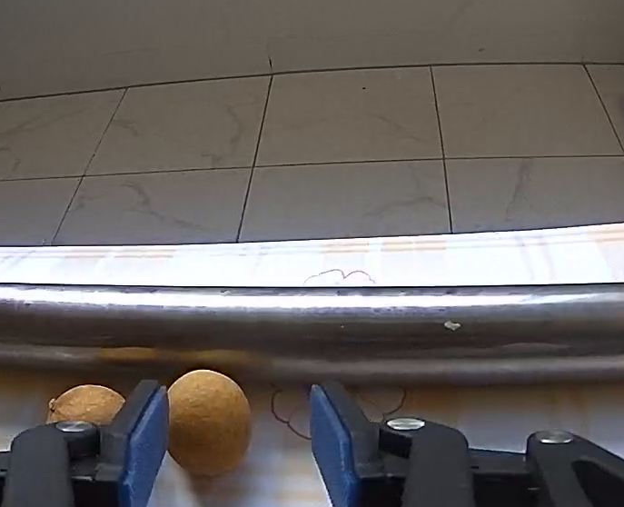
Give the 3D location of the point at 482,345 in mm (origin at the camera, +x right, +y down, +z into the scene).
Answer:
(47, 25, 180)

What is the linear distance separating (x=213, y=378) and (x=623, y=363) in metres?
0.113

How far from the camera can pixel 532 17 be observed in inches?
44.02

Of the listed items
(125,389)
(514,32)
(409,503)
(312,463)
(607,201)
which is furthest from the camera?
(514,32)

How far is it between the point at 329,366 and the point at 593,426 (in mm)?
77

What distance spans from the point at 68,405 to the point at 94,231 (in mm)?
888

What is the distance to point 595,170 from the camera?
0.973 metres

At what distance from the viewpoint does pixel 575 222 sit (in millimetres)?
905

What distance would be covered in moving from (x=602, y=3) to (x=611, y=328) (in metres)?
1.108

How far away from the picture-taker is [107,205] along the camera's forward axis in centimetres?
105.2

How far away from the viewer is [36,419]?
7.69 inches

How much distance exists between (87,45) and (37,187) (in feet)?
1.038

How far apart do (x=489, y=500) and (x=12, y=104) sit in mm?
1439

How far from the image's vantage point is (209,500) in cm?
17.3

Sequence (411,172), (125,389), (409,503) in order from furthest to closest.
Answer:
(411,172) > (125,389) > (409,503)

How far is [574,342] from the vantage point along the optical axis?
0.177 metres

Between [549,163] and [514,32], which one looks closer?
[549,163]

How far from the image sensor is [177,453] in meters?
0.169

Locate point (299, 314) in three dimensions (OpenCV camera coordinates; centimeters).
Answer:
(-0.3, 1.7, 18.6)

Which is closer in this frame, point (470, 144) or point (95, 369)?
point (95, 369)

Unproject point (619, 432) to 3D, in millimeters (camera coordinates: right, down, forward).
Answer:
(87, 50, 171)

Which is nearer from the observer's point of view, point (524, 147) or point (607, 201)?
point (607, 201)

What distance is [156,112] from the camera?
3.979 ft
